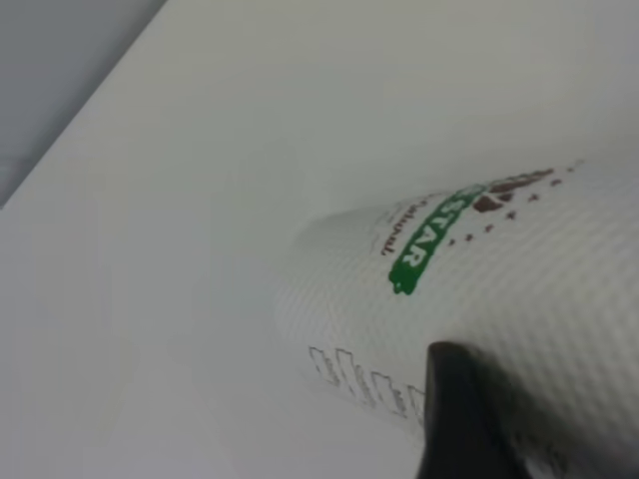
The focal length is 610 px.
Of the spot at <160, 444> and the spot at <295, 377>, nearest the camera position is the spot at <295, 377>.
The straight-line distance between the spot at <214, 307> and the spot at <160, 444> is 7.6 cm.
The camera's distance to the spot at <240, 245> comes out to 27.8 cm.
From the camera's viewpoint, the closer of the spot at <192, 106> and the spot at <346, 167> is the spot at <346, 167>.
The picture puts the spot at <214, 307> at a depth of 28.6 cm.
